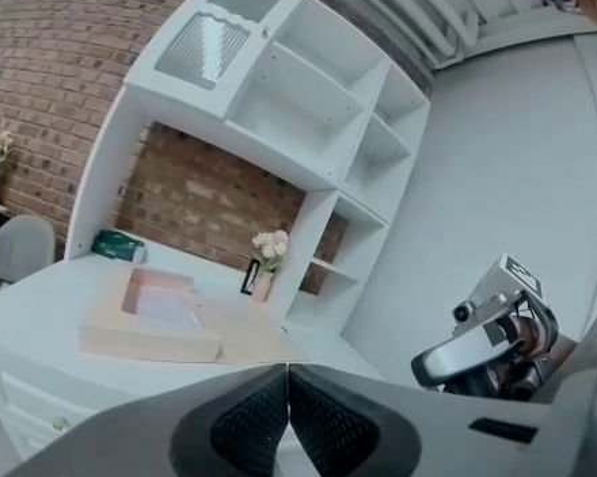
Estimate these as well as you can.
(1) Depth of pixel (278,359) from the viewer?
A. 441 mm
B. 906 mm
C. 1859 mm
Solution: A.
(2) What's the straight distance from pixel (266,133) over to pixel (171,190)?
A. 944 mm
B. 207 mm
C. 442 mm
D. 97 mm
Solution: C.
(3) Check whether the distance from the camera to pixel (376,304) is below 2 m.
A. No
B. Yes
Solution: B.
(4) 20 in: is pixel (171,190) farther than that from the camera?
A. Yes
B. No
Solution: A.
